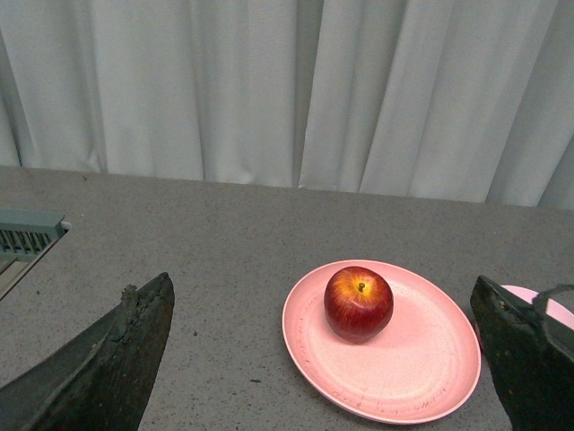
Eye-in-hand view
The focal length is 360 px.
From this photo, how wide is the apple?

Around 0.080 m.

What distance separates the apple from the camera?

Around 0.389 m.

